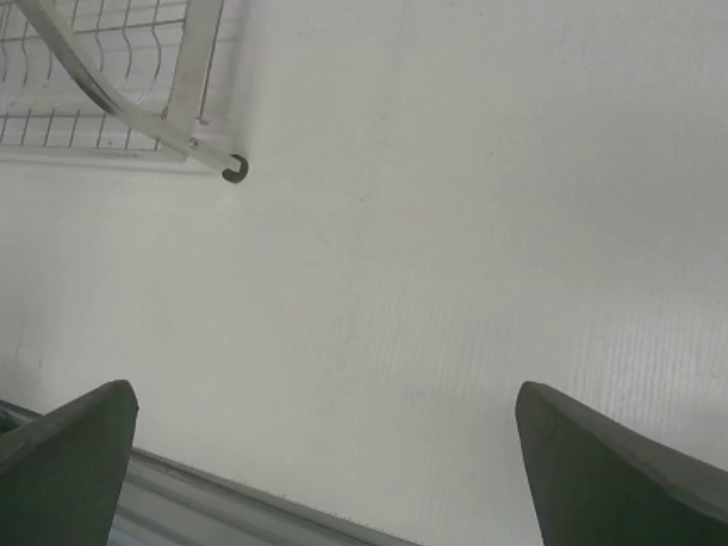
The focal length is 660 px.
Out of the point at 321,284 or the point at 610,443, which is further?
the point at 321,284

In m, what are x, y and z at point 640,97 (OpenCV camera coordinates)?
(0.161, -0.102, 0.403)

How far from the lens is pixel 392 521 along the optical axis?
1.408ft

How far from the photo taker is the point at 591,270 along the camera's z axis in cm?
39.8

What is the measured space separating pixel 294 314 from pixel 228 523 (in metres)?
0.168

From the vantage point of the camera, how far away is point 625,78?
0.409 m

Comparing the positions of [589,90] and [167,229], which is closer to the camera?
[589,90]

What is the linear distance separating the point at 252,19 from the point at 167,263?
0.220 meters

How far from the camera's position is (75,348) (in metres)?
0.613

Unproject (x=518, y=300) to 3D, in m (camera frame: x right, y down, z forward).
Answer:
(0.095, 0.018, 0.416)

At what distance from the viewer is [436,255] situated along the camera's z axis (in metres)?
0.448

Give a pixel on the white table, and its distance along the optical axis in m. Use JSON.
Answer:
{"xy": [545, 206], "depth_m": 0.419}

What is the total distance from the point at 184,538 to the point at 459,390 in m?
0.259

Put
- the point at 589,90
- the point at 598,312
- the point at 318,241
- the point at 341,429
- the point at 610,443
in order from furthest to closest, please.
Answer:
the point at 318,241 → the point at 341,429 → the point at 589,90 → the point at 598,312 → the point at 610,443

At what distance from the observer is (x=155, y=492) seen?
20.84 inches

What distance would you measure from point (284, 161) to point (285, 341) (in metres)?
0.142

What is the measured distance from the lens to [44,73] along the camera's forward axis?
0.707 meters

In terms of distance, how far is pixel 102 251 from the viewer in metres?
0.616
